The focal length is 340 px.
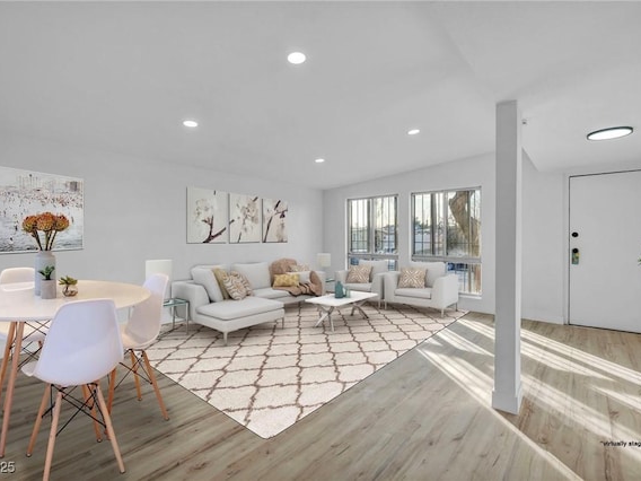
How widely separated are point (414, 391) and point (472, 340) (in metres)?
1.73

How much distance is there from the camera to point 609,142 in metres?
3.71

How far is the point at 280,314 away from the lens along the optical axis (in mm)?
4528

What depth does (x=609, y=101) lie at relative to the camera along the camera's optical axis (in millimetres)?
2676

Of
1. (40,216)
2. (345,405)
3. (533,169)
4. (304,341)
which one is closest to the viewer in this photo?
(40,216)

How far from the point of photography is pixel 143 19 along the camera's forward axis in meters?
2.05

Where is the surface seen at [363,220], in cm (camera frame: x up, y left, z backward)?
(42, -93, -741)

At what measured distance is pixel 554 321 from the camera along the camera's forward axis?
16.6 feet

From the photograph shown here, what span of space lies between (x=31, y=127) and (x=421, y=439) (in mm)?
4449

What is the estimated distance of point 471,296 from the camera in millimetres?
5891

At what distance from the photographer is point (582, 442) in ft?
7.10

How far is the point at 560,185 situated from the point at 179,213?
5550 millimetres

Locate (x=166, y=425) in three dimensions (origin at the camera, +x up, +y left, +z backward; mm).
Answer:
(-1239, 1036, -2285)

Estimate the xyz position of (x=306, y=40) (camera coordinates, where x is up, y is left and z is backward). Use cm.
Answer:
(137, 10, -235)

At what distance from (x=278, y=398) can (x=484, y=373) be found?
1.91 meters

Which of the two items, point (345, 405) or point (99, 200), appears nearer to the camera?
point (345, 405)

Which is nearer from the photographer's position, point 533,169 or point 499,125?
point 499,125

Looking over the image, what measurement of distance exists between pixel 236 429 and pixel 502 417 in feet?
6.04

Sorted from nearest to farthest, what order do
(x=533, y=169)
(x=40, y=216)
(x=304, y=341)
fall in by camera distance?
1. (x=40, y=216)
2. (x=304, y=341)
3. (x=533, y=169)

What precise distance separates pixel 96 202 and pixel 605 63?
4.96 meters

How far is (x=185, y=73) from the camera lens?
8.78 feet

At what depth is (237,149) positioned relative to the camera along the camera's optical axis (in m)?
4.63
